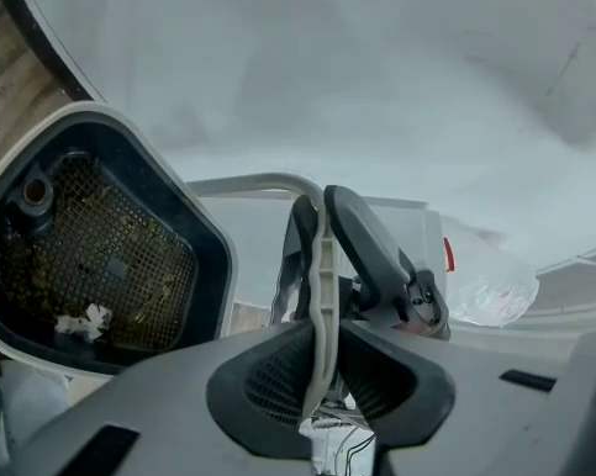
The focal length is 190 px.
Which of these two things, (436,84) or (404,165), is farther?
(404,165)

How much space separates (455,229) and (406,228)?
0.223m

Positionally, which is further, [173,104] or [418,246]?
[418,246]

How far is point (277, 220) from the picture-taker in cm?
47.5

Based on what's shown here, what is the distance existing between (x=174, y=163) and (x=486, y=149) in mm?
693

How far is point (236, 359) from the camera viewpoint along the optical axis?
0.221 ft

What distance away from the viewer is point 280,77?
0.668ft

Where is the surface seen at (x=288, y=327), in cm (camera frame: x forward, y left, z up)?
(9.6, 0.6, -4.8)

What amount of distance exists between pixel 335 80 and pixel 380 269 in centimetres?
24.2

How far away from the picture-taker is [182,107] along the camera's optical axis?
0.877 feet

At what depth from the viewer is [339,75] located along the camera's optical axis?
187 mm

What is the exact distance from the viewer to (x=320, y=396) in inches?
3.61

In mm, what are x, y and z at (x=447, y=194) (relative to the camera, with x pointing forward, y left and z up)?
(357, -356, 105)

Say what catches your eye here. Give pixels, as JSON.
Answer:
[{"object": "mesh", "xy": [99, 252]}]

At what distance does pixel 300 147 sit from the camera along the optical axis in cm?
32.9

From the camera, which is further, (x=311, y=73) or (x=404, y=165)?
(x=404, y=165)

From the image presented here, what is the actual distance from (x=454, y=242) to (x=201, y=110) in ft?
2.242

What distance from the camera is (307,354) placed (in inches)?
3.76
